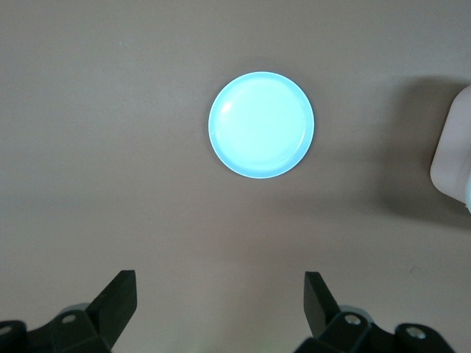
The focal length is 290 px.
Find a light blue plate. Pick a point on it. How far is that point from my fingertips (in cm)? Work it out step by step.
Where the fingertips would meet: at (219, 287), depth ≈ 16.4 cm
Light blue plate: at (260, 125), depth ≈ 51.3 cm
Ahead = object depth - fingertip depth = 51.3 - 16.4 = 34.9 cm
Right of the fingertips ≈ 5.2 cm
Down from the fingertips ≈ -16.0 cm
Total distance = √(ahead² + right² + down²) = √(34.9² + 5.2² + (-16.0)²) = 38.7 cm
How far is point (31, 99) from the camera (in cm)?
53.5
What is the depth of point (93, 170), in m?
0.557
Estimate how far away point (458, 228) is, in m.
0.537
